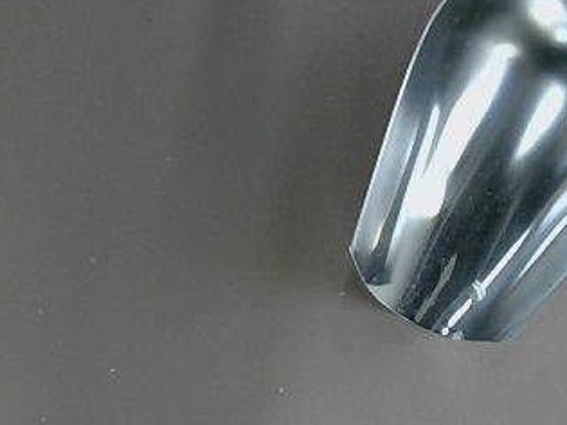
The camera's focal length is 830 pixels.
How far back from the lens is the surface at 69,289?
~0.335 m.

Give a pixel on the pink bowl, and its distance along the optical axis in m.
I can't find the pink bowl in this picture.

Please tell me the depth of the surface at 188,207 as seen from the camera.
~0.333 m.

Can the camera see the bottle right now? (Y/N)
N.

